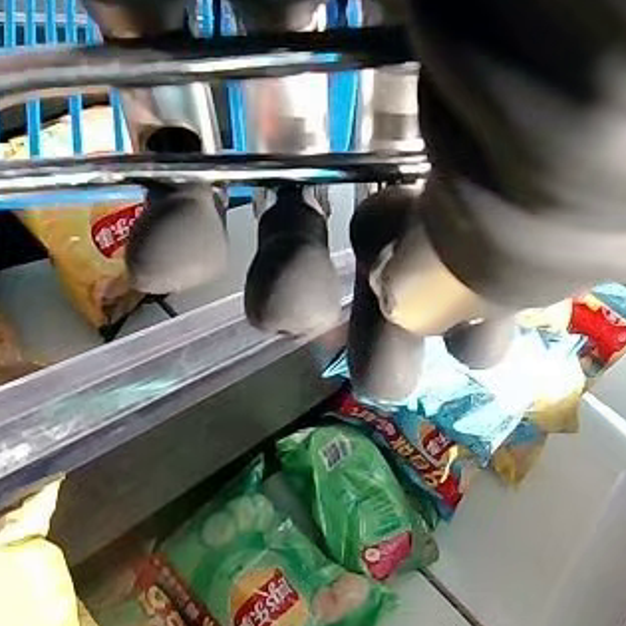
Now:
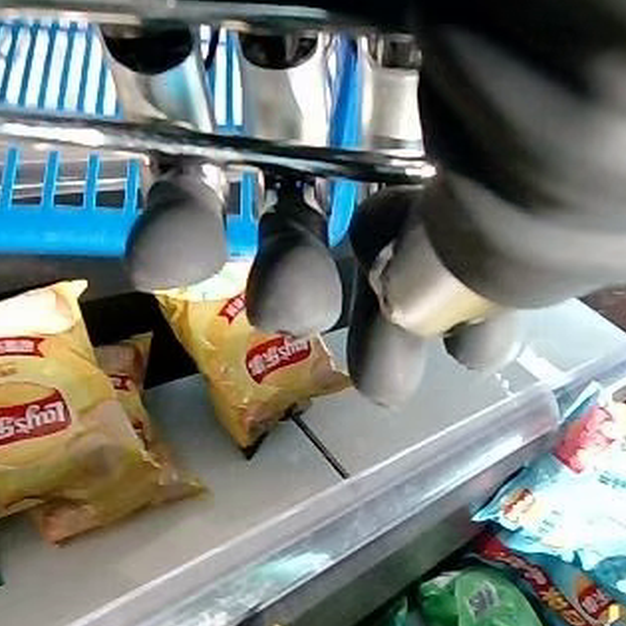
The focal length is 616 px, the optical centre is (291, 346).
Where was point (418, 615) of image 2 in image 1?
[280, 472]
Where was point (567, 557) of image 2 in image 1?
[412, 406]
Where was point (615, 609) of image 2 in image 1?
[454, 449]
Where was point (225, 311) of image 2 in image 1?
hidden
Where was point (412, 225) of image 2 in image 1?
on the gripper
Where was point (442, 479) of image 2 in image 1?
hidden
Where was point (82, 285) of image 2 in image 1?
out of view
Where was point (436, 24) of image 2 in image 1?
on the gripper
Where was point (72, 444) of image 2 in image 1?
out of view
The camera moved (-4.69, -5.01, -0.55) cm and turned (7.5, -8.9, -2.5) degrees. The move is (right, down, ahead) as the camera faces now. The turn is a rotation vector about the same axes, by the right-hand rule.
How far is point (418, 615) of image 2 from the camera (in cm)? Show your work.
Same point in image 1: (280, 472)
Lens distortion: small
Without the rotation = (280, 472) rotated by (-7.5, 8.9, 2.5) degrees = (370, 562)
Shift in y = 562 - 615 = -53 px
Pixels from centre = 562 - 346 = 216 px
Depth = (focal length × move down - pixels from centre × move ahead) / shift = (616 × (-5.01) - 216 × (-0.55)) / (-53) = (-3086.16 - (-118.8)) / (-53) = -2967.36 / (-53) = 56.0 cm
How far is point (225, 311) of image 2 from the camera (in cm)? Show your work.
Same point in image 1: hidden, so can't triangulate
Depth ≈ 64.0 cm
